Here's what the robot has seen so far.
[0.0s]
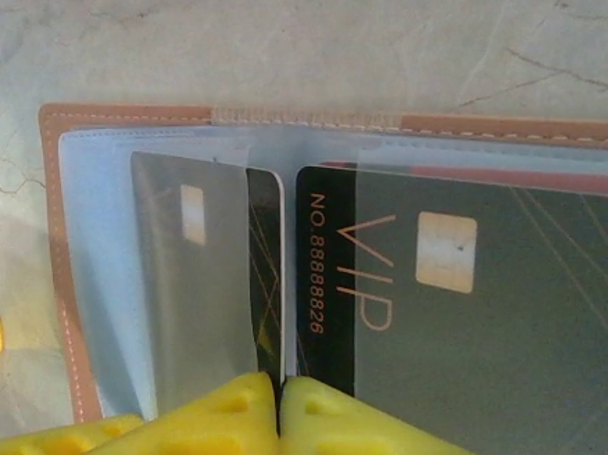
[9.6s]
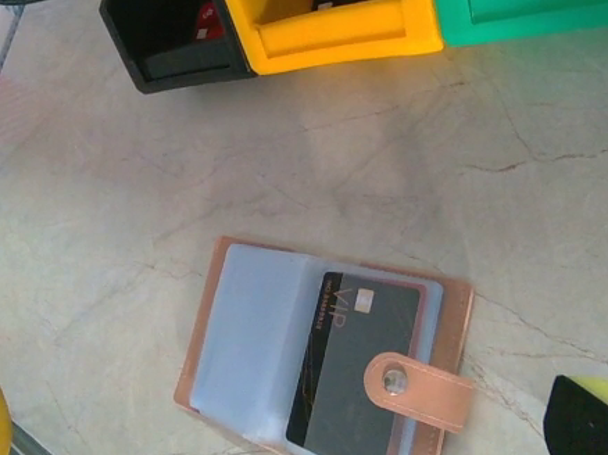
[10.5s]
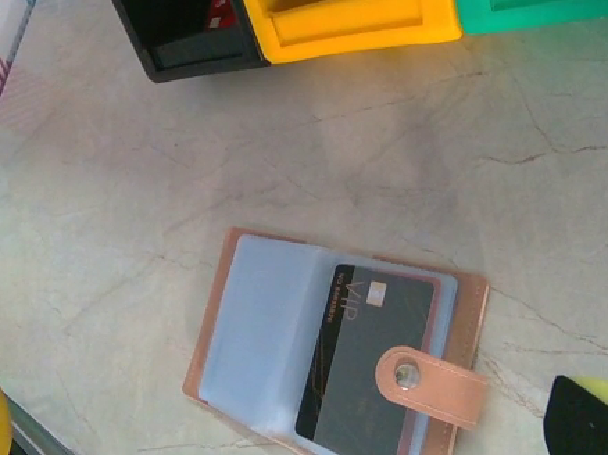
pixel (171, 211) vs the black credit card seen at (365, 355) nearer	the black credit card seen at (365, 355)
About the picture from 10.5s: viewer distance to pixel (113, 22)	20.8 inches
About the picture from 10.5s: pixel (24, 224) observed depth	20.7 inches
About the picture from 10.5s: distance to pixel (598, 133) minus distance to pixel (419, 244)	-1.4 inches
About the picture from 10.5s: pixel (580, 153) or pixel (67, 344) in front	pixel (580, 153)
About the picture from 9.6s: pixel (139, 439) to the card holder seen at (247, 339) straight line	4.7 inches
